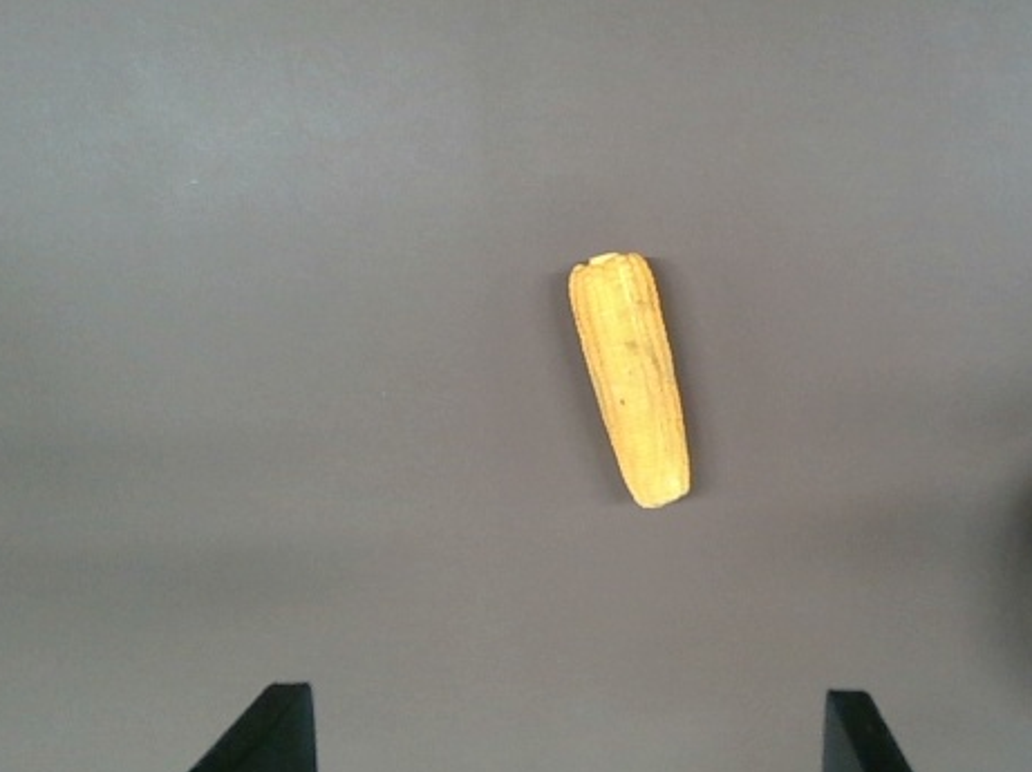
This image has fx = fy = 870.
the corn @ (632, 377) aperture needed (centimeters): 5.1
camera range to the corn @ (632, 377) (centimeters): 51.2
